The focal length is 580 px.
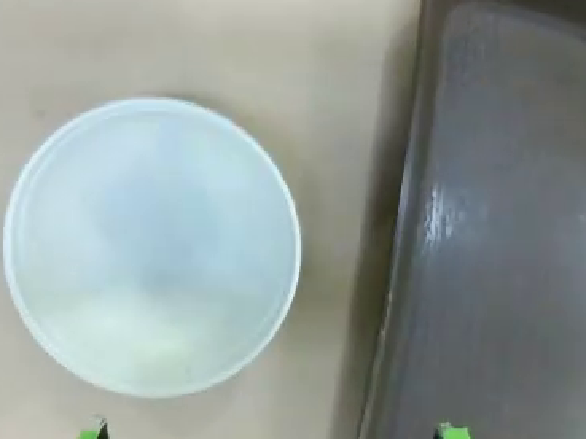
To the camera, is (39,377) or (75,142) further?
(39,377)

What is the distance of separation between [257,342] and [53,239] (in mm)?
100

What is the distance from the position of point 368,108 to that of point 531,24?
0.303 ft

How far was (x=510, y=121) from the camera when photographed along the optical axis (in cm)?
25.9

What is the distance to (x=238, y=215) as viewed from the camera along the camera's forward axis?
25.3 cm

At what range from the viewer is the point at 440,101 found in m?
0.255

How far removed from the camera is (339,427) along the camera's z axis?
0.278m

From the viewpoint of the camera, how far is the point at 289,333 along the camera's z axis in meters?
0.268

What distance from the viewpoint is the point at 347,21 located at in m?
0.248

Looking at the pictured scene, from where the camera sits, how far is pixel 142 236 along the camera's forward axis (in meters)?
0.253

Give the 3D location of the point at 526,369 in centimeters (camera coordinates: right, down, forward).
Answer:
(12.3, 7.6, 28.0)

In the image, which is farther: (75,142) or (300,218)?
(300,218)

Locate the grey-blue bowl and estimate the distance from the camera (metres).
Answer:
[153,248], 0.255 metres

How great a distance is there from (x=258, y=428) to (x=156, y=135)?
5.93 inches

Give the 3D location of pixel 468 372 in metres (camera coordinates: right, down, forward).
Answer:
(0.090, 0.076, 0.277)

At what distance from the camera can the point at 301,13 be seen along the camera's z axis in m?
0.247
